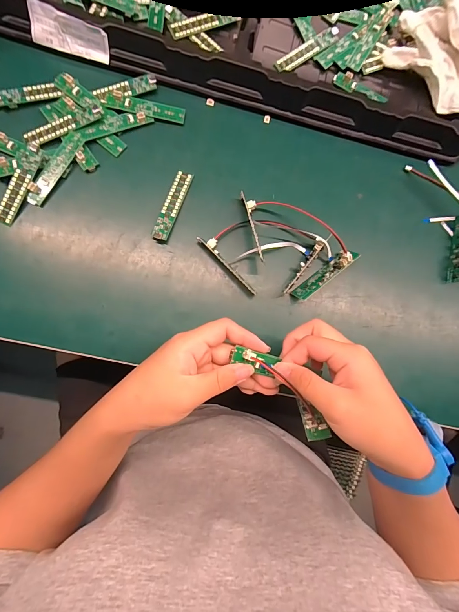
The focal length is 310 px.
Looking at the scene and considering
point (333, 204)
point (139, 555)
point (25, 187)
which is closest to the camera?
point (139, 555)

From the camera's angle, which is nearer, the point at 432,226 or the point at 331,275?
the point at 331,275

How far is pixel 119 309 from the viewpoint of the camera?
12.44 inches

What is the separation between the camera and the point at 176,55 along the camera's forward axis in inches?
12.67

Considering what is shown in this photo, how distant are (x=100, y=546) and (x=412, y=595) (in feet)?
0.65

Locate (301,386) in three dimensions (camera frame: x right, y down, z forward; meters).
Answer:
(0.053, 0.060, 0.227)

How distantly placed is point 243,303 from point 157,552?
22.0 cm

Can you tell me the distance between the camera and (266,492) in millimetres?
257

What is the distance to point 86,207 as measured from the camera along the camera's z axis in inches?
12.79

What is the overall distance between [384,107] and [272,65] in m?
0.14

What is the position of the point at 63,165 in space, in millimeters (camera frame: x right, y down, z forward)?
(-172, -146, 320)

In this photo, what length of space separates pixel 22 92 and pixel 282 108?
27.8 centimetres

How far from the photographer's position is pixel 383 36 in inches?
14.72

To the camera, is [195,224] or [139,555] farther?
[195,224]

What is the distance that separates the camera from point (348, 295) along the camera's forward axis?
13.62 inches

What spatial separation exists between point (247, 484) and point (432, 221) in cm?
35.5

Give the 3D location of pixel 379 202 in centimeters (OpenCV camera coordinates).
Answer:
(17.5, -12.1, 35.9)

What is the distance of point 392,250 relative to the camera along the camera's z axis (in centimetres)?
35.5

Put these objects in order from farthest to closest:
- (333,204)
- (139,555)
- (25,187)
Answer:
(333,204), (25,187), (139,555)

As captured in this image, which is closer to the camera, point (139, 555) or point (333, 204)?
point (139, 555)

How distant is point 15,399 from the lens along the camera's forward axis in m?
0.97

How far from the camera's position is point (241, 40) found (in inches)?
13.04

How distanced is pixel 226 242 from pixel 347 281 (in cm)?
14.4
